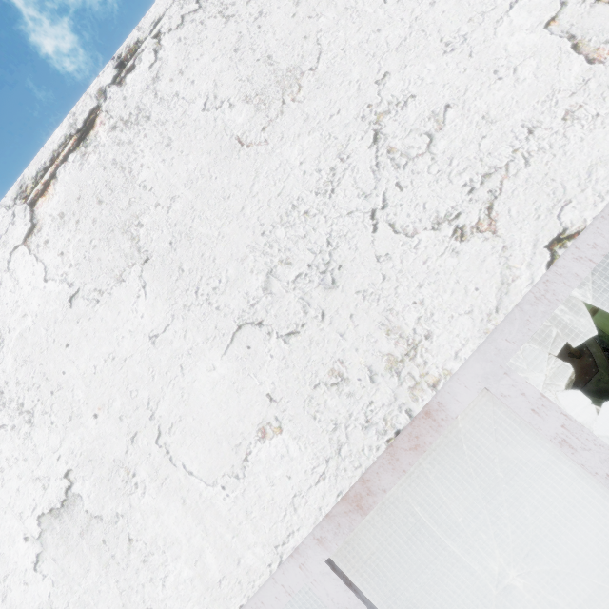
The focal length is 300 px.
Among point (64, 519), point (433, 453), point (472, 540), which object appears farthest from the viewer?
point (433, 453)

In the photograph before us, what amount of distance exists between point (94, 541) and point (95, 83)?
2794mm

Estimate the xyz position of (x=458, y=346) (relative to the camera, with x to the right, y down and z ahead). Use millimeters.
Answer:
(738, 203, 1462)

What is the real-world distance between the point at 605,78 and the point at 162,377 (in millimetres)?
2701

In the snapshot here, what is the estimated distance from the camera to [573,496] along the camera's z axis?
21.0ft

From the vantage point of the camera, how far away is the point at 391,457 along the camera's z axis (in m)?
1.50

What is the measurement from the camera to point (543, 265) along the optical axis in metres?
1.43

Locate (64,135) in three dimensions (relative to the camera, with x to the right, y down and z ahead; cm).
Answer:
(-157, -111, 199)

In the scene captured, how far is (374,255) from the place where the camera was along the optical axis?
5.15 ft

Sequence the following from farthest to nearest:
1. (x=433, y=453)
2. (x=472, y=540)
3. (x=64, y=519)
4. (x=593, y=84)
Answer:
(x=433, y=453)
(x=472, y=540)
(x=64, y=519)
(x=593, y=84)

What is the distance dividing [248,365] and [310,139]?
129 centimetres

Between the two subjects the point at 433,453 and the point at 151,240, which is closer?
the point at 151,240

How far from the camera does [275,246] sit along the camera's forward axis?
167 cm

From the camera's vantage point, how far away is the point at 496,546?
23.2ft

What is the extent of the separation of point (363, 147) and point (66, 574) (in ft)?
9.48

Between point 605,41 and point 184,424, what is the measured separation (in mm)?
2863

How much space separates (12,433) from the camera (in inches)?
73.4

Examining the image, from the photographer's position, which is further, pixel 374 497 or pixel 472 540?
pixel 472 540

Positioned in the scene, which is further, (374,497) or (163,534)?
(163,534)

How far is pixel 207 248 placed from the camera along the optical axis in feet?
5.71

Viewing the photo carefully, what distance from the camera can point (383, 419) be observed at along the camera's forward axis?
4.90ft

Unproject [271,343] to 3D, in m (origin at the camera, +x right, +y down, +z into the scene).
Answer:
(-0.18, 0.21, 1.63)

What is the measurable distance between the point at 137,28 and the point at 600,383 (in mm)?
9935
